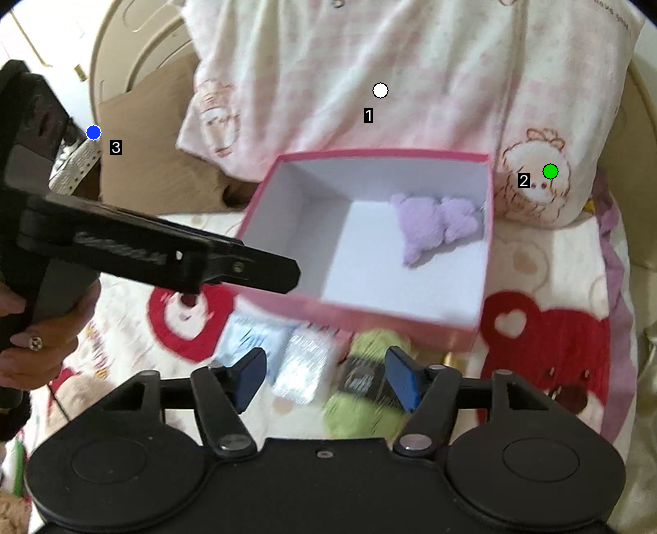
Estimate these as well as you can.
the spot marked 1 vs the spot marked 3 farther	the spot marked 3
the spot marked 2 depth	265 millimetres
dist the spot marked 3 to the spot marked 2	1729 millimetres
